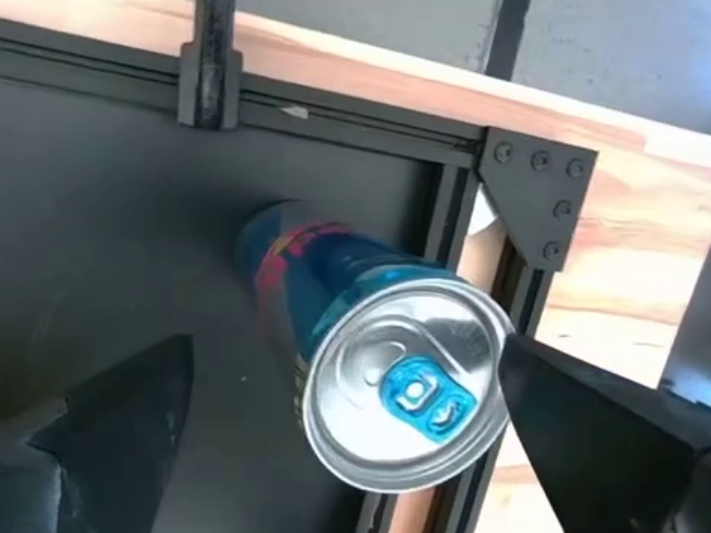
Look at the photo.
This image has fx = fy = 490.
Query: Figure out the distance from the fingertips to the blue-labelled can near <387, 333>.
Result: My estimate: 11 millimeters.
